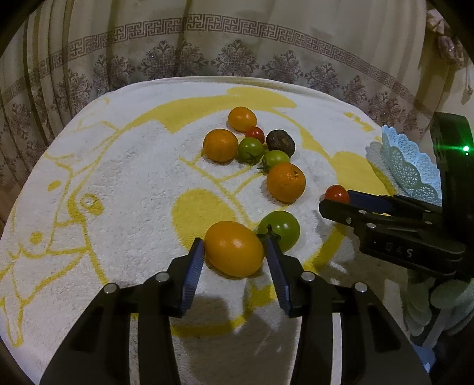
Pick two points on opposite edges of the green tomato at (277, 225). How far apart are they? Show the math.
True span: about 3.2 cm
Edges: (264, 217), (298, 240)
Span in pixels = sqrt((298 - 264)^2 + (240 - 217)^2) = 41 px
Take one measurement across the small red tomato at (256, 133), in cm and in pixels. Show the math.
True span: about 2.3 cm
Edges: (247, 130), (264, 137)
Span in pixels = sqrt((264 - 247)^2 + (137 - 130)^2) = 18 px
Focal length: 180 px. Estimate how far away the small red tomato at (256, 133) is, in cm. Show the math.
Depth = focal length * true span / span in pixels = 180 * 2.3 / 18 = 23.0 cm
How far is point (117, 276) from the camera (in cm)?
10.5
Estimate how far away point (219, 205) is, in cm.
16.3
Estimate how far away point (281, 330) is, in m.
0.10
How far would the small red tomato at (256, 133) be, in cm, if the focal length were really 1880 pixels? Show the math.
Depth = focal length * true span / span in pixels = 1880 * 2.3 / 18 = 240.2 cm
